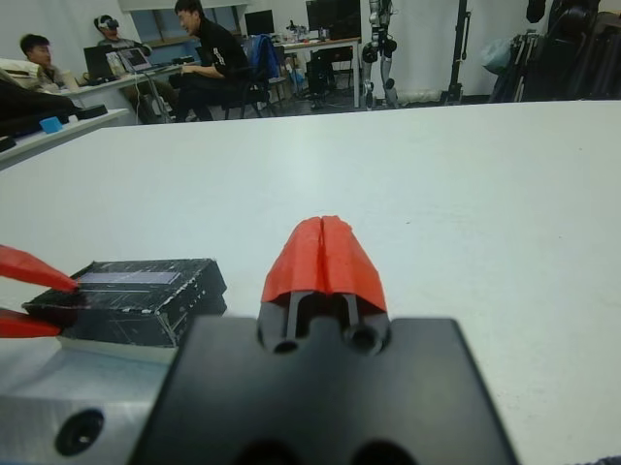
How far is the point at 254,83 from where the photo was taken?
96.89 inches

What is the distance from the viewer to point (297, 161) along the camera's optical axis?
0.443 m

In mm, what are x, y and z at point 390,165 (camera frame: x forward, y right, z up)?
(390, 95, 116)

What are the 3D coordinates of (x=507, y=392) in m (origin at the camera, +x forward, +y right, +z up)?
(0.134, 0.087, -0.066)

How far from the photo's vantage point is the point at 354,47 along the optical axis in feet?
9.404

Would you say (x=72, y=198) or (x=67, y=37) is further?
(x=67, y=37)

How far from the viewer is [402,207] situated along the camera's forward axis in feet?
0.958

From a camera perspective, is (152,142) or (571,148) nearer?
(571,148)

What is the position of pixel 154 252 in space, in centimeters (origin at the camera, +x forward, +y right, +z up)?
(27.9, -15.9, -0.1)

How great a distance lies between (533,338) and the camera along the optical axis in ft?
0.510

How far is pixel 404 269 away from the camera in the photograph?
21.4cm

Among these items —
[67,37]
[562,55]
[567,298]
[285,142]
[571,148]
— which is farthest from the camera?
[67,37]

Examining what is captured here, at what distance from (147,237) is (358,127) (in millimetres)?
422

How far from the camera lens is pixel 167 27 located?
10.981 ft

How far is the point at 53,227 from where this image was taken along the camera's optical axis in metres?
0.357

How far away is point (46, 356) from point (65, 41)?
11.977ft

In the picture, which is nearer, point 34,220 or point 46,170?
point 34,220

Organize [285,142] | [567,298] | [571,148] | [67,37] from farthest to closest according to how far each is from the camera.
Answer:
[67,37]
[285,142]
[571,148]
[567,298]

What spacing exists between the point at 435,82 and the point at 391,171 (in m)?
2.964

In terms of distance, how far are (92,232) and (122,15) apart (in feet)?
13.085

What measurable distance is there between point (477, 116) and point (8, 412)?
69.3 cm

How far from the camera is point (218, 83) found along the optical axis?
2.397m

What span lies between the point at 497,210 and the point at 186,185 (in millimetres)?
390
